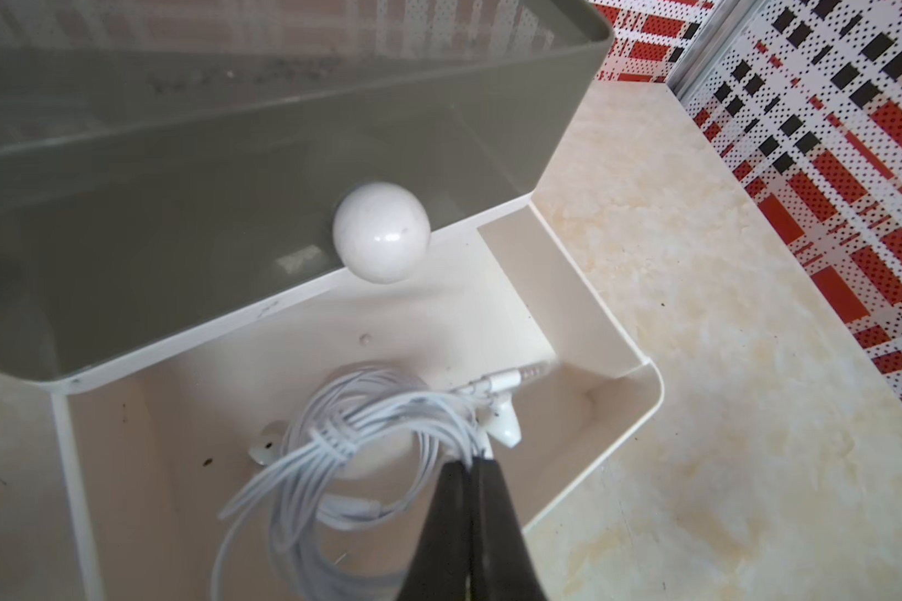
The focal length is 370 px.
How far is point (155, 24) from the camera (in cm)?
8.7
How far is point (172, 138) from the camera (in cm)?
7.0
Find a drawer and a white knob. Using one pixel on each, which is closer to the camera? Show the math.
Drawer: at (500, 305), depth ≈ 22.7 cm
White knob: at (379, 220), depth ≈ 10.2 cm
Compare the depths: 10.2 < 22.7
Closer to the camera: white knob
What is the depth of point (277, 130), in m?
0.08
